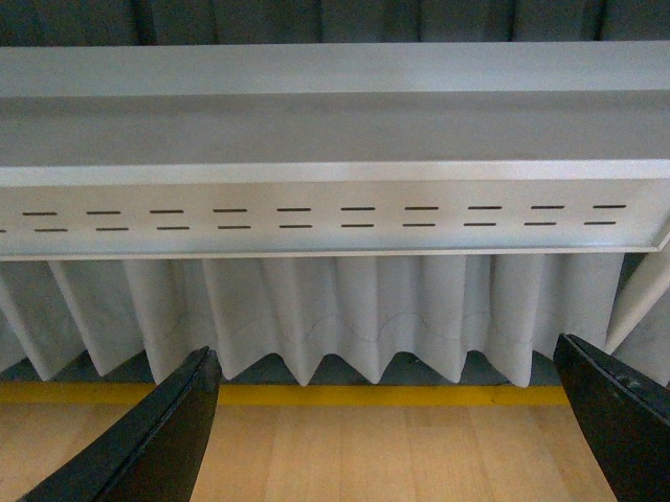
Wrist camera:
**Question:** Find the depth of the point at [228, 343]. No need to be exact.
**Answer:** 77 centimetres

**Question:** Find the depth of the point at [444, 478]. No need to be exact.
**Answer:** 67 centimetres

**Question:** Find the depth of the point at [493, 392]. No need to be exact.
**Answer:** 78 centimetres

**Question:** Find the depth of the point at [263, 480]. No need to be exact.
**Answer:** 67 centimetres

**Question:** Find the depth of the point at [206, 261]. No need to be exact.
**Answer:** 69 centimetres

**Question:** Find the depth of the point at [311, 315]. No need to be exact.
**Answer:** 77 centimetres

